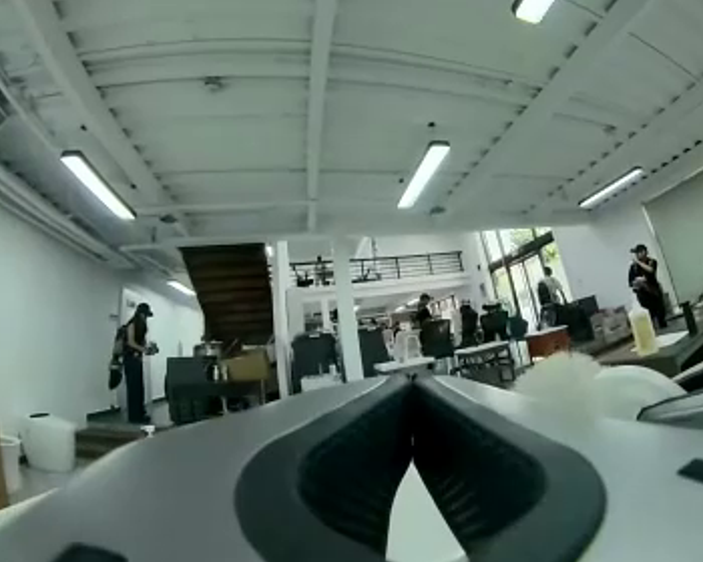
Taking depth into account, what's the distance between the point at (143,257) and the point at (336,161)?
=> Just about 10.8 ft.
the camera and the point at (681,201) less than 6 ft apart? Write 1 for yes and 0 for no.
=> 0
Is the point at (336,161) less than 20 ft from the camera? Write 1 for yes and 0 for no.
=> 1
